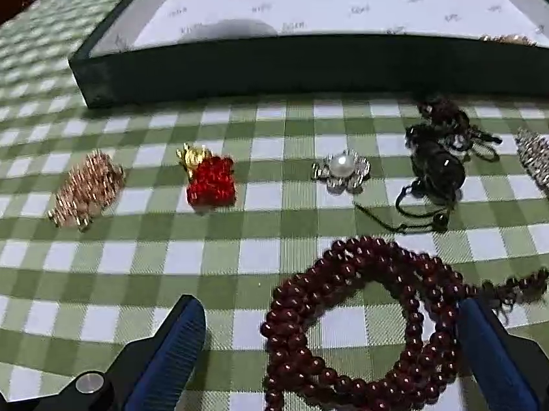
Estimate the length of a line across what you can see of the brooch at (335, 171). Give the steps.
Physical size ≈ 2.4 cm
Edges: (313, 171), (370, 171)
Size in pixels = 370 − 313 = 57 px
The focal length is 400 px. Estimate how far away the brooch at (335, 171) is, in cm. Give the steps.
Depth = focal length × physical size ÷ size in pixels = 400 × 2.4 ÷ 57 = 16.8 cm
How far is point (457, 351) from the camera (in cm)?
11.6
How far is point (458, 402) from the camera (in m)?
0.108
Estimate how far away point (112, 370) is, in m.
0.074
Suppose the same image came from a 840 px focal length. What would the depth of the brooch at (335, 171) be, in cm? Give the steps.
Depth = focal length × physical size ÷ size in pixels = 840 × 2.4 ÷ 57 = 35.4 cm
